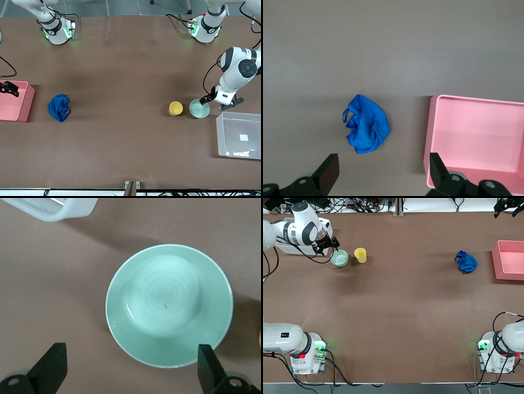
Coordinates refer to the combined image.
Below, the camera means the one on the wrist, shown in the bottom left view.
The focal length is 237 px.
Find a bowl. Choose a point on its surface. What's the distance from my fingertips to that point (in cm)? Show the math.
Where the fingertips would meet: at (131, 359), depth ~ 16.4 cm
Bowl: at (169, 304), depth ~ 26.5 cm
Forward = object depth - fingertip depth = 26.5 - 16.4 = 10.1 cm
Right of the fingertips ~ 3.6 cm
Down from the fingertips ~ -2.4 cm
Distance = sqrt(forward**2 + right**2 + down**2) = sqrt(10.1**2 + 3.6**2 + (-2.4)**2) = 11.0 cm
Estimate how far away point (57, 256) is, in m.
0.255
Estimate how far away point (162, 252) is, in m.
0.243
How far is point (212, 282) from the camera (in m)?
0.246
